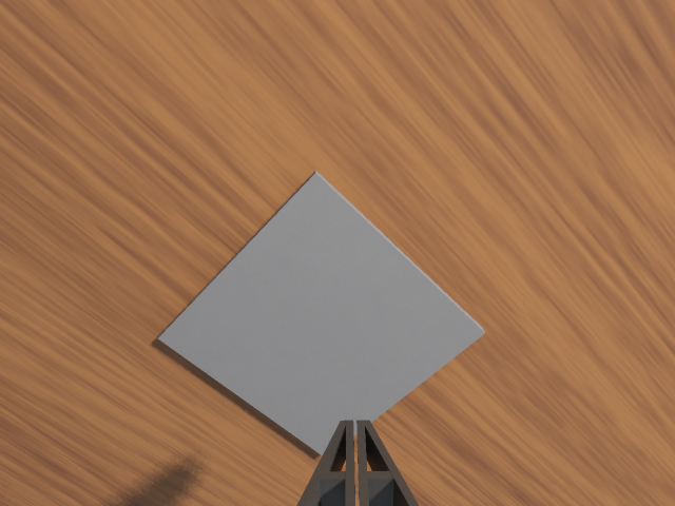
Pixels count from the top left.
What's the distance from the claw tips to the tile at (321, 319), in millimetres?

~62 mm.

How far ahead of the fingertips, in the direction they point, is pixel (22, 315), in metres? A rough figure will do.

~0.06 m.

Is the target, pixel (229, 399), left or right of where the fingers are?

Left.

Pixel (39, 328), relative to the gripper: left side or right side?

Left.

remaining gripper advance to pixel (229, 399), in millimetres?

~65 mm.

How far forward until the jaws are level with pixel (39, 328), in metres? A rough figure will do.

~0.06 m.

